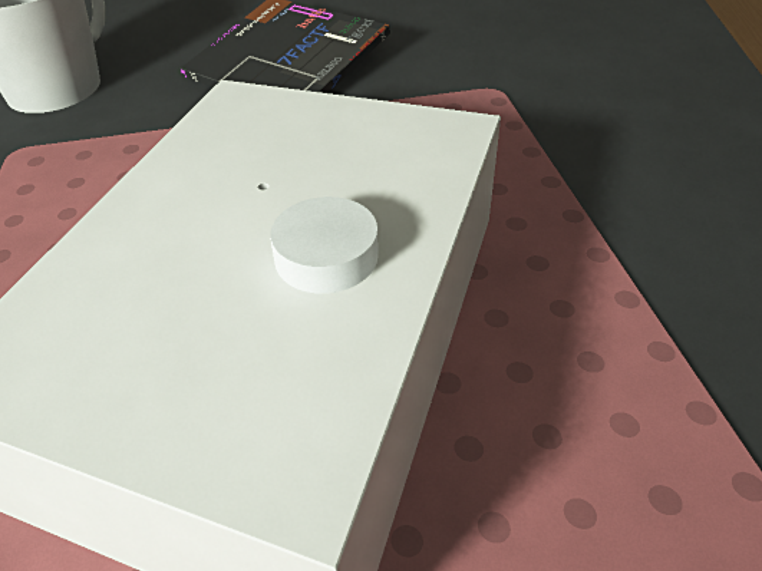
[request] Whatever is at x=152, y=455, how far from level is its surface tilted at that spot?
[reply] Approximately 0°.
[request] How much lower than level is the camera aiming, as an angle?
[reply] Approximately 46°.
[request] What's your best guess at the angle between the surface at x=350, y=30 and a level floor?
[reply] Approximately 9°.
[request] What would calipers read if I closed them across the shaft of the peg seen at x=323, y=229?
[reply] Approximately 4 centimeters.
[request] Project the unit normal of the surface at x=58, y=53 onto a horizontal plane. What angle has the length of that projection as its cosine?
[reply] Approximately 5°.
